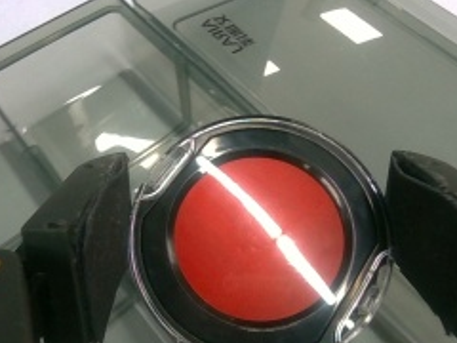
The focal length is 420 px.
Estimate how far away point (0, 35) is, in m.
0.217
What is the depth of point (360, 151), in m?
0.183
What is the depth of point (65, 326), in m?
0.070
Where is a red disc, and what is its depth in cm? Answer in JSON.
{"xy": [258, 233], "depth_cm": 8.6}
